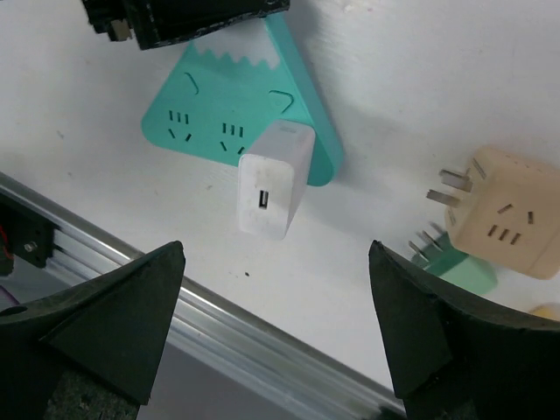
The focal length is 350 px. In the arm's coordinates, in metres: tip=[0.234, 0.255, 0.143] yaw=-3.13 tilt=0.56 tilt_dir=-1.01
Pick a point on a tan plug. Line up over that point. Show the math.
Tan plug: pixel (502, 212)
Where the gripper would land: (324, 183)
Offset right in the image ≈ 0.103 m
Offset up in the image ≈ 0.001 m
Image right, in the arm's axes = (cos(yaw), sin(yaw)) = (cos(-3.13), sin(-3.13)) = (-1.000, -0.012)
Image up, in the arm's axes = (-sin(yaw), cos(yaw)) = (0.012, -1.000)
Move = offset right × image right + offset up × image up = 0.103 × (-1.000, -0.012) + 0.001 × (0.012, -1.000) = (-0.103, -0.002) m
Goal = tip + move = (0.234, 0.255) + (-0.103, -0.002) = (0.131, 0.253) m
Length of the move = √((-0.103)² + (-0.002)²) = 0.103 m
Lined up already (within 0.02 m)? 0.103 ≥ 0.02, so no
